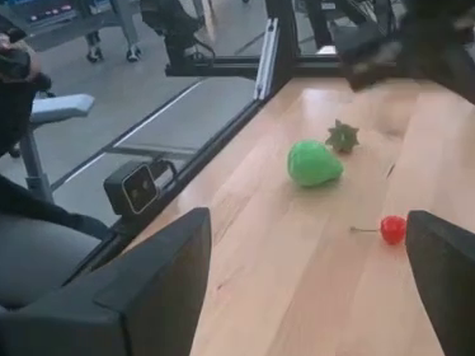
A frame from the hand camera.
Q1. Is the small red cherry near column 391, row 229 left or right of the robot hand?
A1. right

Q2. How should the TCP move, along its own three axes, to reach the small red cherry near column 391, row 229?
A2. right 9.3 cm, down 12.2 cm and forward 22.2 cm

